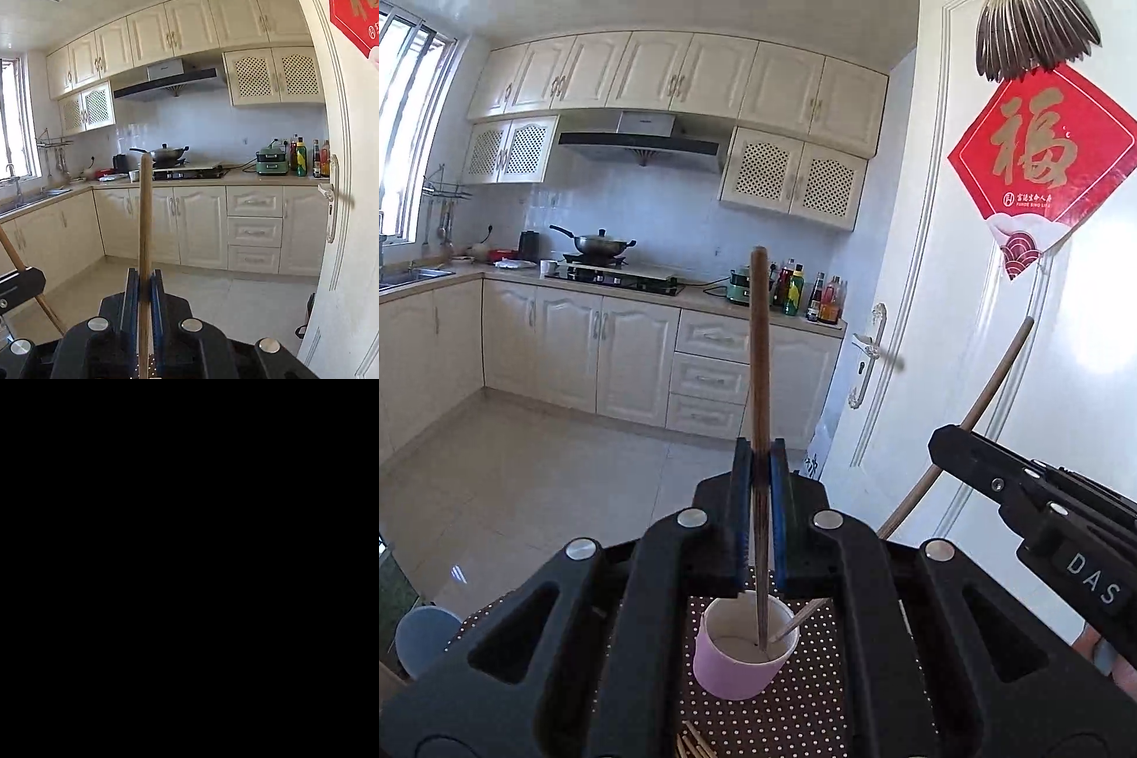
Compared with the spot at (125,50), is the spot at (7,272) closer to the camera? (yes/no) yes
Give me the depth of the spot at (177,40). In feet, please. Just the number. 5.4
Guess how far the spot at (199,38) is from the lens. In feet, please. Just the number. 5.2
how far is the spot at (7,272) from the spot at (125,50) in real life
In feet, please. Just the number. 6.1
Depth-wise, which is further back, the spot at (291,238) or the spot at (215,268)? spot at (215,268)
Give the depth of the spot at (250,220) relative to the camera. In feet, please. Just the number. 5.3
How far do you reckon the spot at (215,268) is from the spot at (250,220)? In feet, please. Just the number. 1.5
